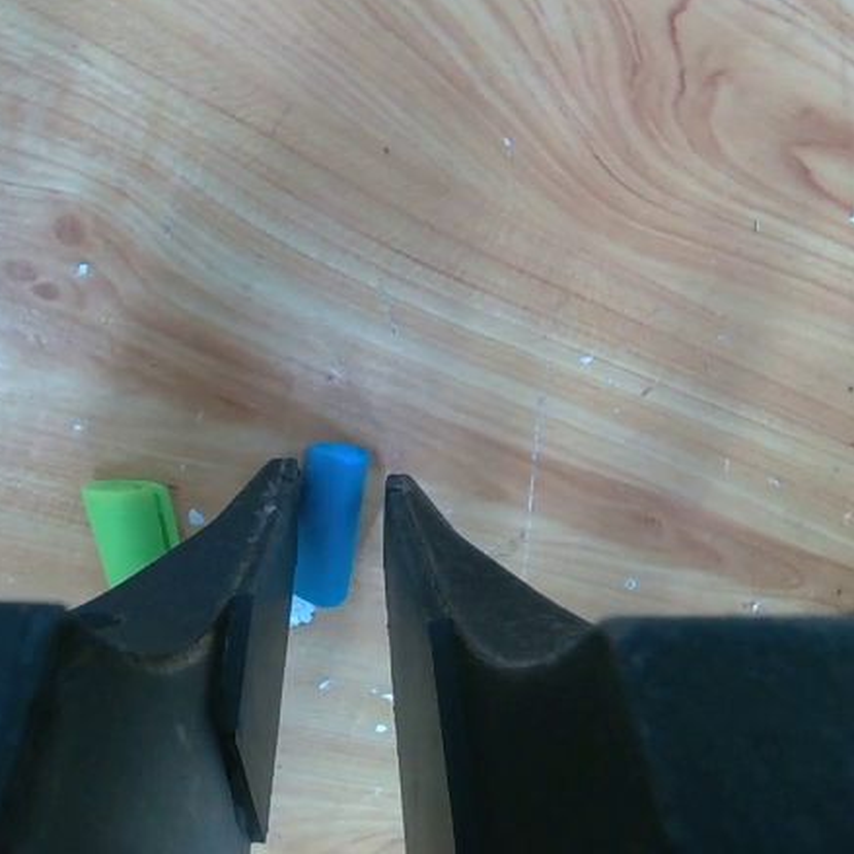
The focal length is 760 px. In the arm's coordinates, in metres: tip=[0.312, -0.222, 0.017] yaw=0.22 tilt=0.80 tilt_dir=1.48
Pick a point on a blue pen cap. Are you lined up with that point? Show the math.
Blue pen cap: pixel (335, 483)
Spot straight below the gripper: (337, 488)
Offset right in the picture: about -0.001 m
Offset up in the picture: about 0.002 m
Picture right, in the arm's axes = (cos(yaw), sin(yaw)) = (cos(0.22), sin(0.22)) = (0.976, 0.218)
Picture up, in the arm's axes = (-sin(yaw), cos(yaw)) = (-0.218, 0.976)
Move = offset right * picture right + offset up * picture up = -0.001 * (0.976, 0.218) + 0.002 * (-0.218, 0.976) = (-0.001, 0.002) m
New position = tip + move = (0.312, -0.222) + (-0.001, 0.002) = (0.311, -0.220) m
Length of the move = sqrt((-0.001)^2 + 0.002^2) = 0.002 m
Lined up (within 0.02 m)? 0.002 < 0.02, so yes
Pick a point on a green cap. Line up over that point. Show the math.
Green cap: pixel (131, 518)
Spot straight below the gripper: (337, 488)
Offset right in the picture: about -0.038 m
Offset up in the picture: about -0.002 m
Picture right, in the arm's axes = (cos(yaw), sin(yaw)) = (cos(0.22), sin(0.22)) = (0.976, 0.218)
Picture up, in the arm's axes = (-sin(yaw), cos(yaw)) = (-0.218, 0.976)
Move = offset right * picture right + offset up * picture up = -0.038 * (0.976, 0.218) + (-0.002) * (-0.218, 0.976) = (-0.037, -0.010) m
New position = tip + move = (0.312, -0.222) + (-0.037, -0.010) = (0.275, -0.232) m
Length of the move = sqrt((-0.037)^2 + (-0.010)^2) = 0.038 m
Lined up already (within 0.02 m)? 0.038 >= 0.02, so no
